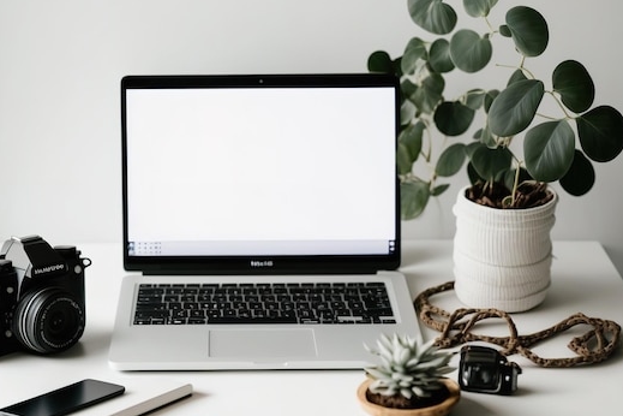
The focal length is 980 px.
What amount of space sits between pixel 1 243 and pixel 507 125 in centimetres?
94

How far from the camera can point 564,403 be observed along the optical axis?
3.79 feet

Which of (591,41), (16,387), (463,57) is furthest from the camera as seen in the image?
(591,41)

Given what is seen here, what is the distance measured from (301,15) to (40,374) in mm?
778

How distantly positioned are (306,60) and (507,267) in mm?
528

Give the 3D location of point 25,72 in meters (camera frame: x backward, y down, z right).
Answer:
(-1.69, -0.23, -0.49)

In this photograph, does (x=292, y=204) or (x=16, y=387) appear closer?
(x=16, y=387)

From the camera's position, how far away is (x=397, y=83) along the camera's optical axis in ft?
5.03

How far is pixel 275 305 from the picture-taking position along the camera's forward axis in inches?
55.2

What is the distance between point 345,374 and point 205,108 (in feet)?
1.68

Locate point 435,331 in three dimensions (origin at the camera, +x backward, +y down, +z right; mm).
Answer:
(-1382, 173, 174)

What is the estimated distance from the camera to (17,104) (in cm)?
170

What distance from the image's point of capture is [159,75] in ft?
5.21

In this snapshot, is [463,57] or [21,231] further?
[21,231]

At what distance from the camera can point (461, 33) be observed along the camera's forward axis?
1457 mm

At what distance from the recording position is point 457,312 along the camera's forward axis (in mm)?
1365

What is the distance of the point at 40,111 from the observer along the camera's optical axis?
1705 mm

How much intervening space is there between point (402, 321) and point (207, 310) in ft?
0.90

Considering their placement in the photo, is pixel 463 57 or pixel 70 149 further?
pixel 70 149

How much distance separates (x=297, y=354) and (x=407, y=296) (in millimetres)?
249

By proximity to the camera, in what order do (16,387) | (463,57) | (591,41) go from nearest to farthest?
1. (16,387)
2. (463,57)
3. (591,41)

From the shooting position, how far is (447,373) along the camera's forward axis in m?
1.10

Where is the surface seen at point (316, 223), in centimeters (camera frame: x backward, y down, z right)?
(-155, 2, 1)
